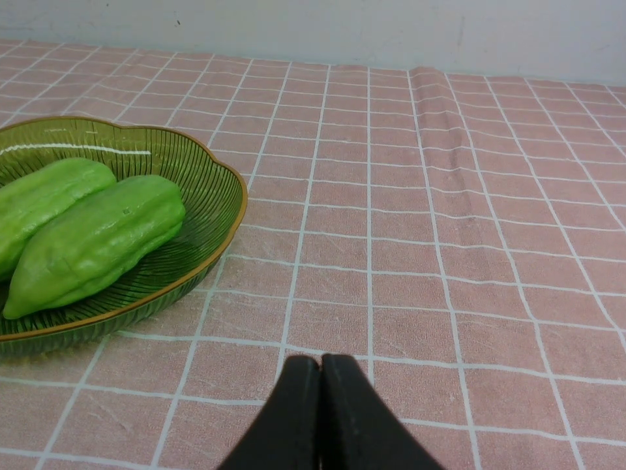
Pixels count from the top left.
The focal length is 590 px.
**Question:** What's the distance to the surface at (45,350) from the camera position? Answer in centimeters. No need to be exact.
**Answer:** About 29 cm

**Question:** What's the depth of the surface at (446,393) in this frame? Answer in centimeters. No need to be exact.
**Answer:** About 31 cm

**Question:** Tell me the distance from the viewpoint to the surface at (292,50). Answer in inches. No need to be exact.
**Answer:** About 29 in

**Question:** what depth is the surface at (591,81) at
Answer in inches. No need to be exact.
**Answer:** About 29 in

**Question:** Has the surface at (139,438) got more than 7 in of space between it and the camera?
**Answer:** Yes

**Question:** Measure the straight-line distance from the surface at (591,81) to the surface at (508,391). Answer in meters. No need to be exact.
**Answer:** About 0.55 m

